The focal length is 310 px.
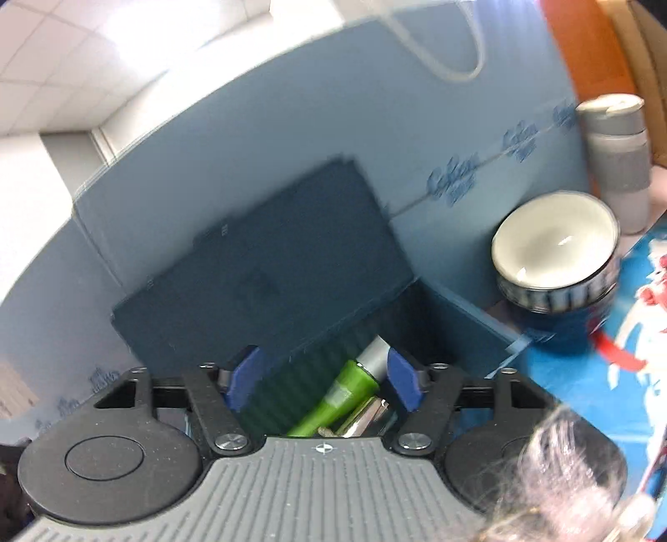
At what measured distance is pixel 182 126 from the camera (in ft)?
0.546

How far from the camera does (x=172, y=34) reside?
6.976 feet

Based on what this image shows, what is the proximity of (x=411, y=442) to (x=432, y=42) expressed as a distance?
24.4 cm

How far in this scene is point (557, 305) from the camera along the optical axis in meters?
0.164

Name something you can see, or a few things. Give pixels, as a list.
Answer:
- green tube [334, 400]

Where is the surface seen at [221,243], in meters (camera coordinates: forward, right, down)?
(0.187, -0.064, -0.021)

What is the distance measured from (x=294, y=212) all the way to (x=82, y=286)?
19.3 cm

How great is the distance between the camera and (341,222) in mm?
200

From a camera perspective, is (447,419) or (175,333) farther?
(175,333)

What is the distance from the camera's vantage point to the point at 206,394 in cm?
7.5

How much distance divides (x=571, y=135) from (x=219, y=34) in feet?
12.987

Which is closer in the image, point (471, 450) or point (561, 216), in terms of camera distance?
point (471, 450)

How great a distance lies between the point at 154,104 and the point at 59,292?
3.947 meters

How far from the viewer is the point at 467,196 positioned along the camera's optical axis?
219 mm

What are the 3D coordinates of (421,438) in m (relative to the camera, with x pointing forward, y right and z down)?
(0.057, 0.021, 0.034)

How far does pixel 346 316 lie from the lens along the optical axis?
21.4cm

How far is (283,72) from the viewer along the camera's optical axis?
0.166 metres

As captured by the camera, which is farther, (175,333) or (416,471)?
(175,333)
